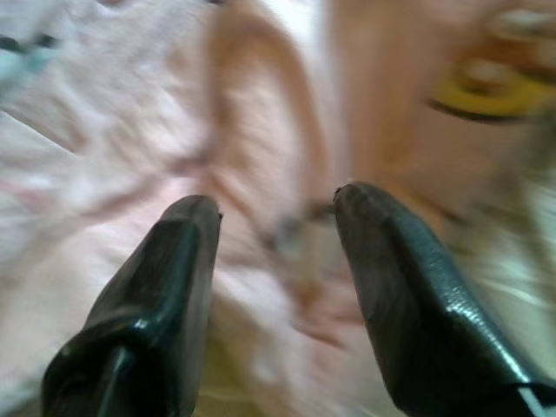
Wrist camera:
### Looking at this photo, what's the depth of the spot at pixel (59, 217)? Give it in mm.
About 164 mm.

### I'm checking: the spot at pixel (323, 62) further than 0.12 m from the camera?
yes

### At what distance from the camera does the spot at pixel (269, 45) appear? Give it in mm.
177 mm from the camera.

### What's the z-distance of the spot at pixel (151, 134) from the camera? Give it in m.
0.188 m.

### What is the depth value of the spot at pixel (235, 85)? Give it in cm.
It's about 17.6 cm away.

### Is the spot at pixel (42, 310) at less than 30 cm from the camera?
yes

